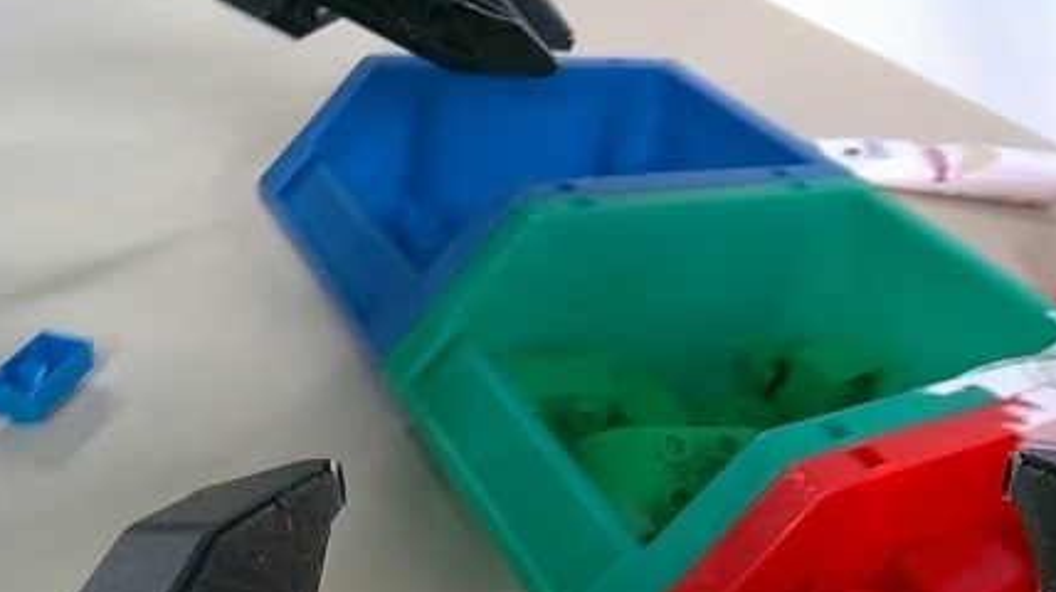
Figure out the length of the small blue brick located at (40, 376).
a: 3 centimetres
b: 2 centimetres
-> a
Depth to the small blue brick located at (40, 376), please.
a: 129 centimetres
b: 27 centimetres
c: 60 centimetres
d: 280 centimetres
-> b
